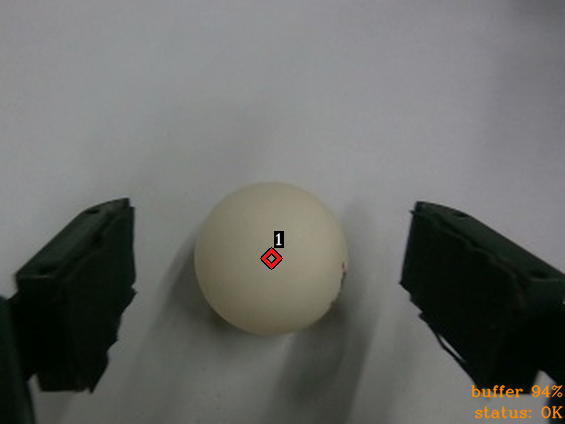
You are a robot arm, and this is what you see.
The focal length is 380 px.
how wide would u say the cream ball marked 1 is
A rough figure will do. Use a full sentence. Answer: The cream ball marked 1 measures 4 cm across.
